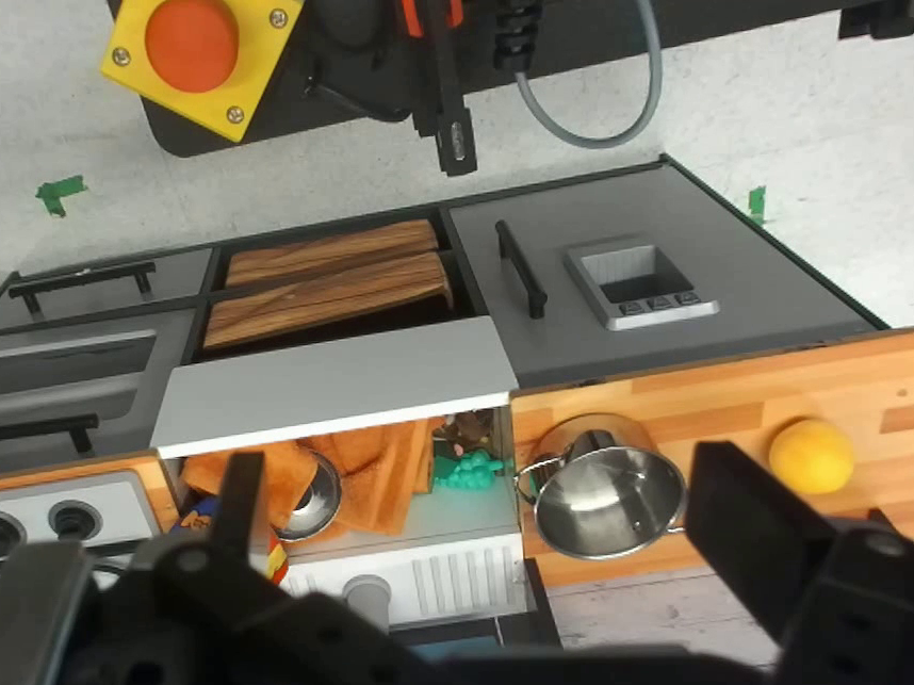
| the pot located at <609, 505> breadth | 12.6 cm. |
